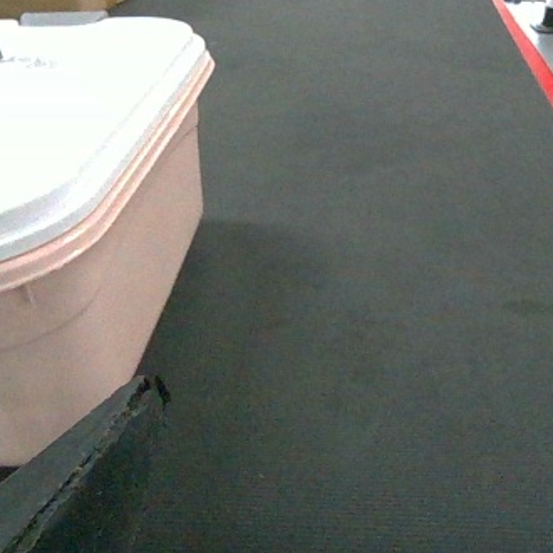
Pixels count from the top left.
- In this image, how far are the gripper's fingertips from the box @ [9, 314]?
- 0.23 m.
